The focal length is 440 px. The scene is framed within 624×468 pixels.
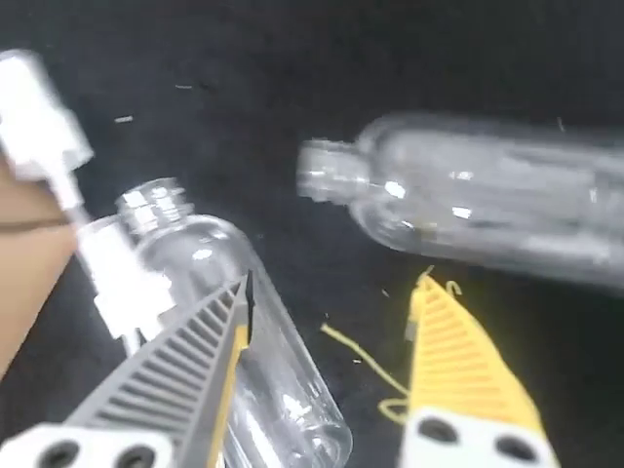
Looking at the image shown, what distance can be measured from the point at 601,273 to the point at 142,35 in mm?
190

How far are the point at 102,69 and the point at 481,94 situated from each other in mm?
146

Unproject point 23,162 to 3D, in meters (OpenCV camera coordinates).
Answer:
(-0.110, -0.026, 0.176)

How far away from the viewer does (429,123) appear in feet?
0.516

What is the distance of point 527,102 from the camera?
15.1 cm

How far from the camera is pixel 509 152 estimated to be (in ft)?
0.496

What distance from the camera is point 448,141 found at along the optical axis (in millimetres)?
155

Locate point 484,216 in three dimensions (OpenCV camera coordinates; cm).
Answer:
(6.1, -0.3, 14.7)

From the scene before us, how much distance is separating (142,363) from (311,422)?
0.319 feet

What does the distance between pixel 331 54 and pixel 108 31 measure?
0.091 m

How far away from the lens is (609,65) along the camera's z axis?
14.5 centimetres

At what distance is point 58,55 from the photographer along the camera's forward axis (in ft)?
0.603

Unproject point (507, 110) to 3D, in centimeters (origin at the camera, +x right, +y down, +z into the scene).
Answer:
(7.1, -4.0, 15.3)

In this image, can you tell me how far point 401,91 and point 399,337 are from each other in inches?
3.58

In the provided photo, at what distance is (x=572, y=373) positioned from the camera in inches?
6.16

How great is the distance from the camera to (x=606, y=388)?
15.5cm

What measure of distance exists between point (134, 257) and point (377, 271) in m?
0.095

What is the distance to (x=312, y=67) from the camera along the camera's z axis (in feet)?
0.536
